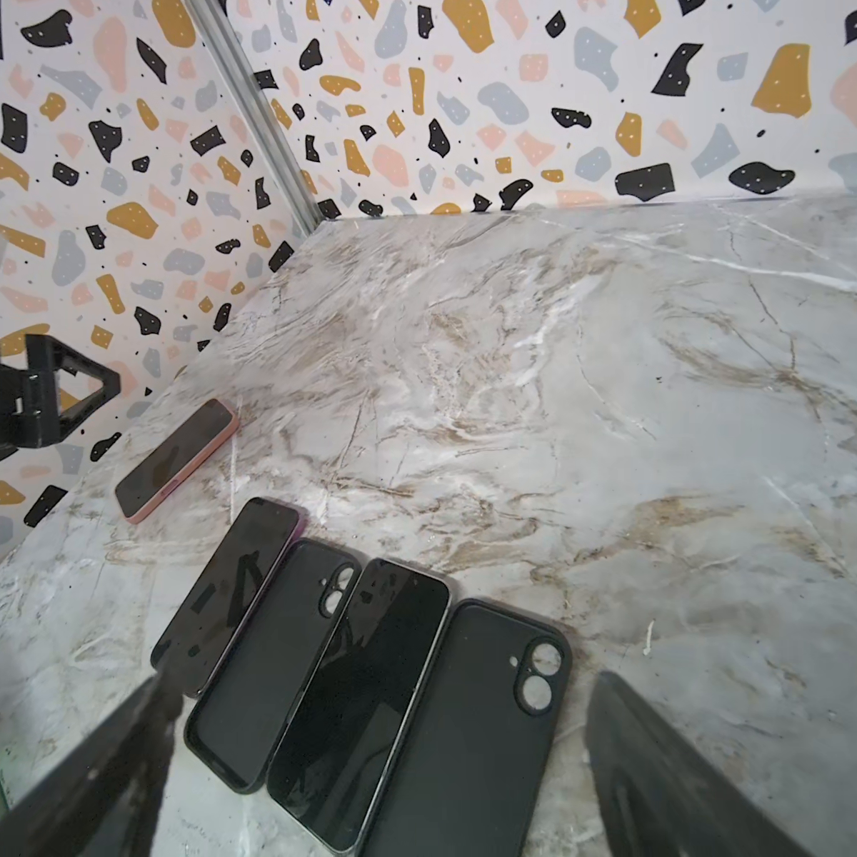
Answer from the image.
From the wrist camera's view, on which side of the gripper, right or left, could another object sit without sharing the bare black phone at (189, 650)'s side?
right
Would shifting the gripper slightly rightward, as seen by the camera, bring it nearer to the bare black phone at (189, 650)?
no
